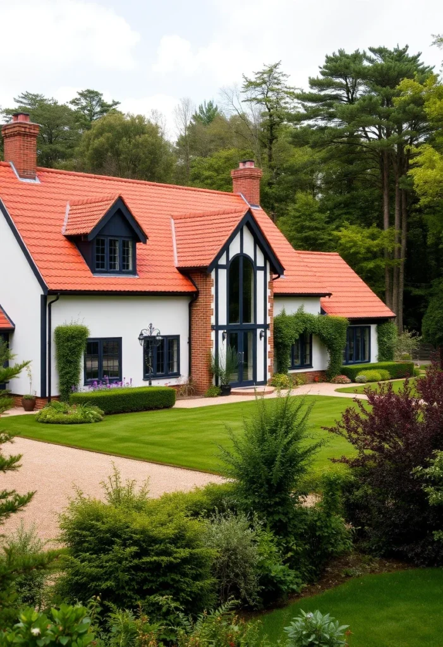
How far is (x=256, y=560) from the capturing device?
8.42 m

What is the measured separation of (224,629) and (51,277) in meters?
17.1

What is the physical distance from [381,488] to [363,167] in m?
38.7

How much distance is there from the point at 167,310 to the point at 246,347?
3648mm

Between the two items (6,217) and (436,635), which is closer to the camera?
(436,635)

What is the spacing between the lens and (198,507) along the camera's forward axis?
973 centimetres

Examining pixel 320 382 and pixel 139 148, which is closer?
pixel 320 382

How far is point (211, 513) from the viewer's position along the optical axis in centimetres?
955

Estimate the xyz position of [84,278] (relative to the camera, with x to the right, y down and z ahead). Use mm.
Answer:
(-4241, -1378, 22969)

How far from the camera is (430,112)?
37.0 meters

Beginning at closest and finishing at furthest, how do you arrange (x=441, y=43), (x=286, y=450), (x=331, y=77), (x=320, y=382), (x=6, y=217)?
1. (x=286, y=450)
2. (x=6, y=217)
3. (x=320, y=382)
4. (x=441, y=43)
5. (x=331, y=77)

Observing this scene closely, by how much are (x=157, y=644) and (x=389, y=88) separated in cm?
4028

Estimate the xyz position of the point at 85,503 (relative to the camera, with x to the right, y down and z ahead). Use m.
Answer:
(-1.48, 1.97, 8.11)

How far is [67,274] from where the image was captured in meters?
22.7

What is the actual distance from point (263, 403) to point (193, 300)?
16.2 meters

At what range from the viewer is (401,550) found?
979cm

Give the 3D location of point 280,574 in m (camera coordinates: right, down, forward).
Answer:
(0.68, 2.88, 8.52)

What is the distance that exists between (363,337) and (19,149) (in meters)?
17.0

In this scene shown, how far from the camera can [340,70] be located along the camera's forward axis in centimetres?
4391

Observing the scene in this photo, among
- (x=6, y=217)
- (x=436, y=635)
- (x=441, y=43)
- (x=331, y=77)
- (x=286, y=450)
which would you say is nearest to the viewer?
(x=436, y=635)

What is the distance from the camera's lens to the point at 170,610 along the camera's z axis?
7.36 metres

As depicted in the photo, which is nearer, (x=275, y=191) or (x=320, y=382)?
(x=320, y=382)

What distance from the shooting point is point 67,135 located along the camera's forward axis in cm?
6162
